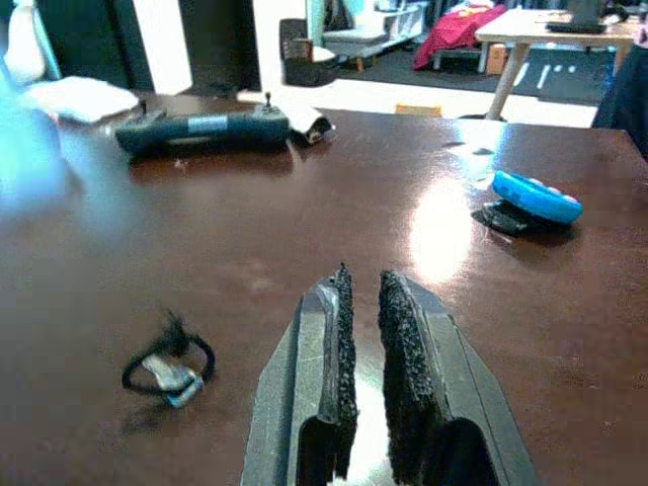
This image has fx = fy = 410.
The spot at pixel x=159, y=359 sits 8.9 inches from the camera.
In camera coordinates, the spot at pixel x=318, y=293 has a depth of 3.9 inches.
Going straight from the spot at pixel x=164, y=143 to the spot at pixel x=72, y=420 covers 14.7 inches.
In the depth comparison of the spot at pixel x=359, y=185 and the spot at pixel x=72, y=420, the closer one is the spot at pixel x=72, y=420.
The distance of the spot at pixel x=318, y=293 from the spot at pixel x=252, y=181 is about 14.2 inches.
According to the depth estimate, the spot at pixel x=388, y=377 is 3.6 inches from the camera.
